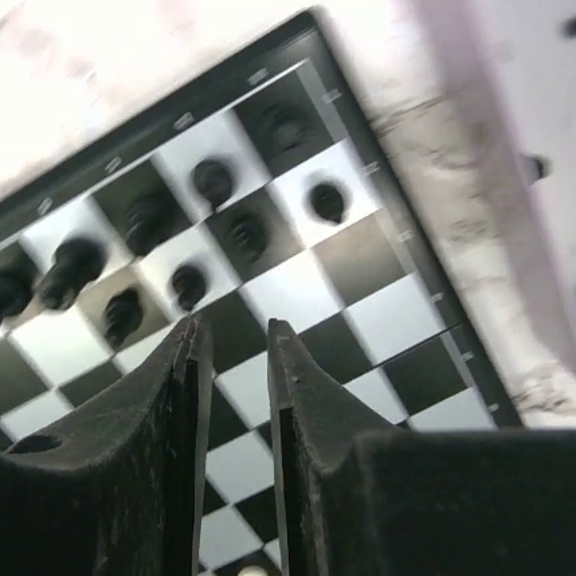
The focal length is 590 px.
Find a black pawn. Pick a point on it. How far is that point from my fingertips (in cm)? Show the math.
Where the fingertips would meet: at (237, 331), depth ~ 14.9 cm
Black pawn: at (328, 203), depth ~ 22.5 cm
Forward = object depth - fingertip depth = 22.5 - 14.9 = 7.6 cm
Right of the fingertips ~ 3.2 cm
Down from the fingertips ~ -4.0 cm
Distance = sqrt(forward**2 + right**2 + down**2) = sqrt(7.6**2 + 3.2**2 + (-4.0)**2) = 9.2 cm
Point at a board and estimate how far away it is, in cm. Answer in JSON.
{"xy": [344, 277], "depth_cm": 24.0}
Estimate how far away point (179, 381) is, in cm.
10.0
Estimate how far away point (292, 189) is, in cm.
22.6
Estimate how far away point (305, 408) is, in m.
0.086
